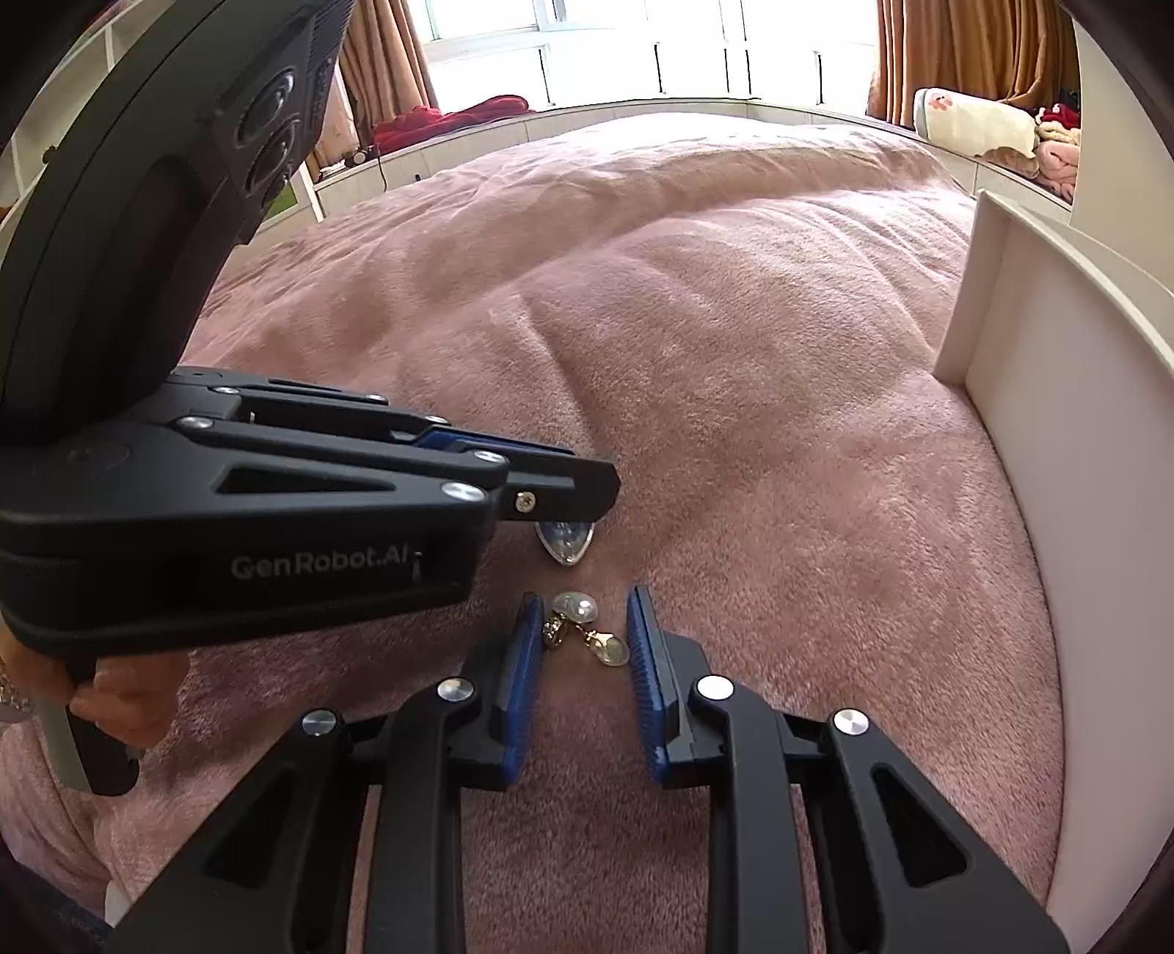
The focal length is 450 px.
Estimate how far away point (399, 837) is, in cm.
4.4
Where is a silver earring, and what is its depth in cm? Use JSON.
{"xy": [564, 545], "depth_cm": 13.2}
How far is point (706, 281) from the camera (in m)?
0.190
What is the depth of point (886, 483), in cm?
12.8
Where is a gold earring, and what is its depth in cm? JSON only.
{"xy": [588, 632], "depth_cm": 11.9}
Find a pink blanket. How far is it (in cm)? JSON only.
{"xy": [734, 331], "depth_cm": 17.0}
